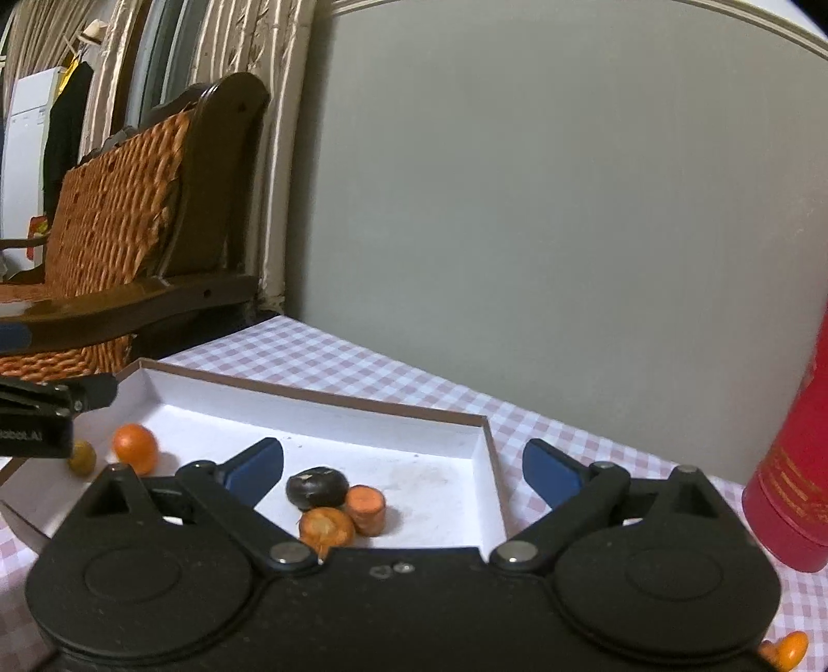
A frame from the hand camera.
Estimate the distance from the camera to the dark round fruit at 317,486. (Unit: m) Reply in plain English. It's 0.232 metres away.
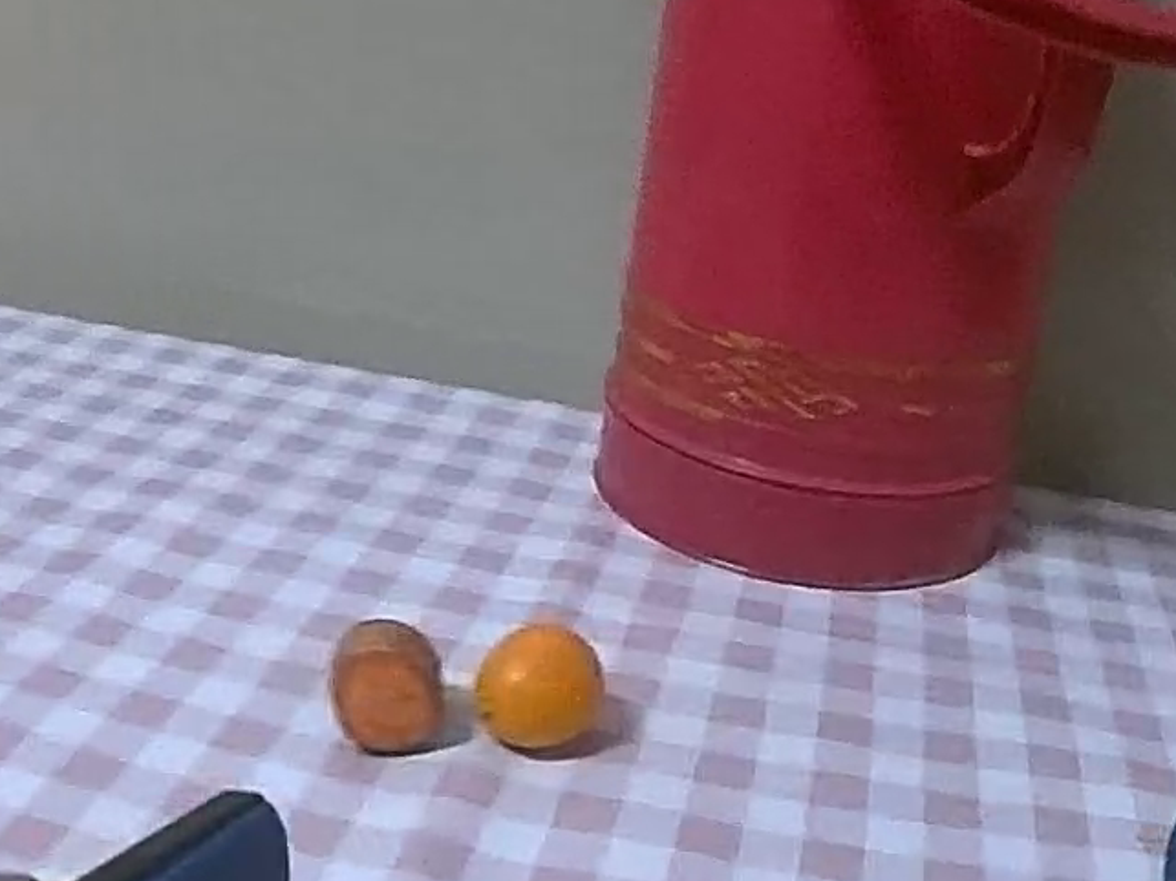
Estimate the distance from the camera to the red thermos. (Unit: m) Reply in plain English. It's 0.389 metres away.
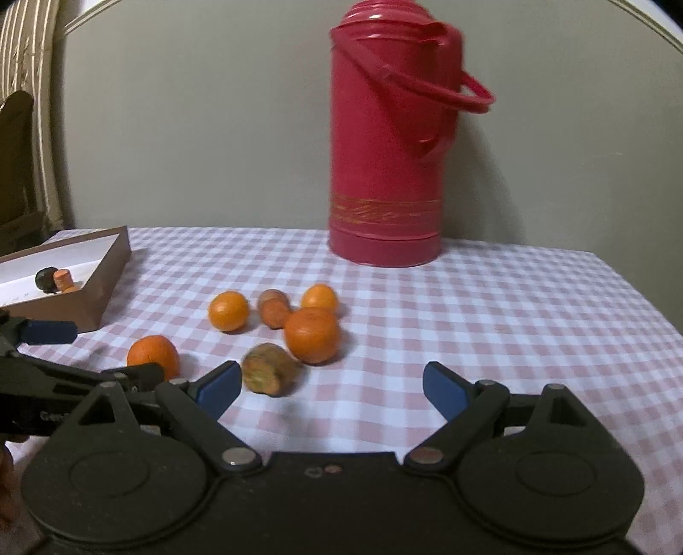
Estimate the distance from the camera to the swing handle. (Unit: m) Reply in plain English. It's 0.231 metres away.
